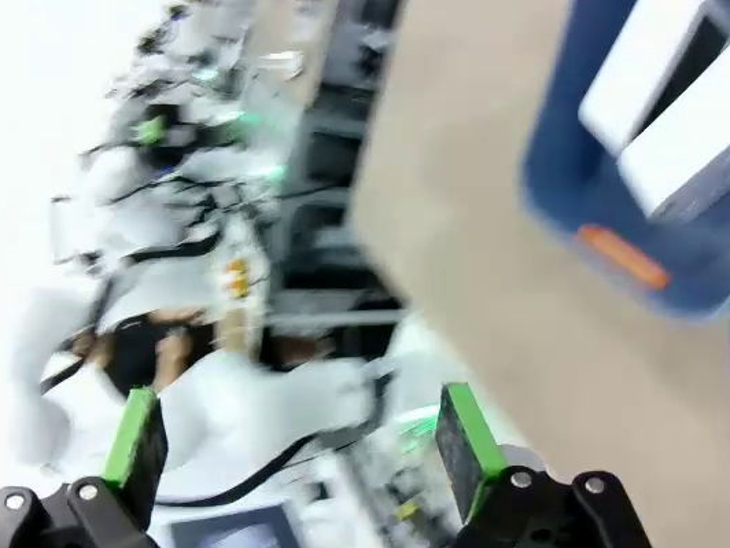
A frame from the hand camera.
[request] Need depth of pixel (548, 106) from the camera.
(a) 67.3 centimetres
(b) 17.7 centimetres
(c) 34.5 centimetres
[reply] (c)
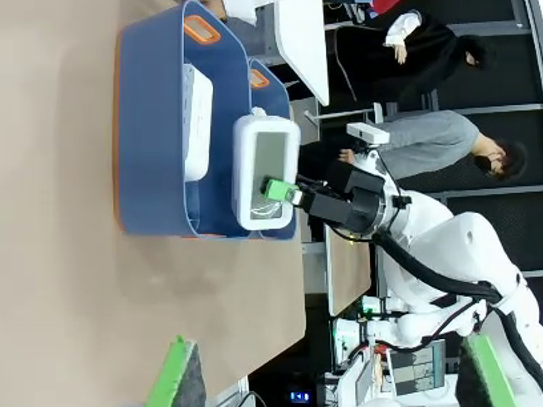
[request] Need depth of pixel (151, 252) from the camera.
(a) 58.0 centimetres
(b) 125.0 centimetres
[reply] (a)
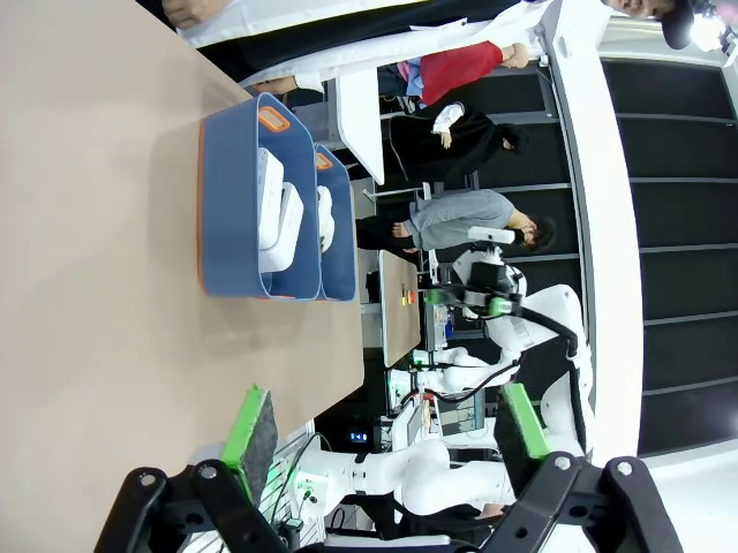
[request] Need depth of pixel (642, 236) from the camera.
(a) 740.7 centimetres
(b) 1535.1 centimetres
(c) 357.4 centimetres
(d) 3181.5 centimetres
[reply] (c)
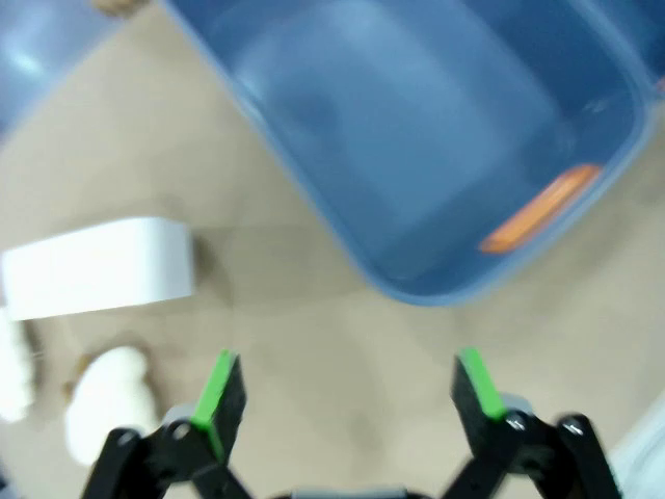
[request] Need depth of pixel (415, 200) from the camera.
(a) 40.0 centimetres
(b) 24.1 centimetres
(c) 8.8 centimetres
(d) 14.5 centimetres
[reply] (b)
